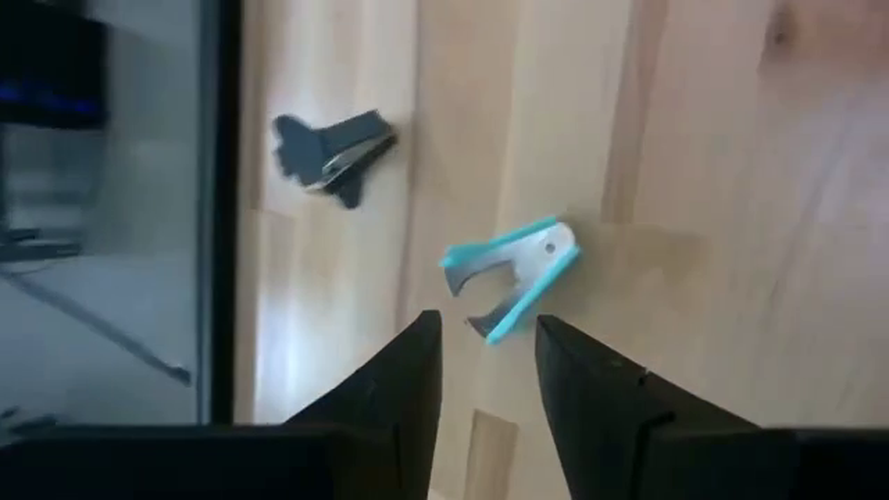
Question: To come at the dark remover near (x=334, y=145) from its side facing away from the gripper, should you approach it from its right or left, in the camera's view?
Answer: left

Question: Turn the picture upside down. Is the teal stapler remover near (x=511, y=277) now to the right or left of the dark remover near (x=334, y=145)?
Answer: left

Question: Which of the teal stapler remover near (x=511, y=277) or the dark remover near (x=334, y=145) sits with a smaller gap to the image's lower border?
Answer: the teal stapler remover

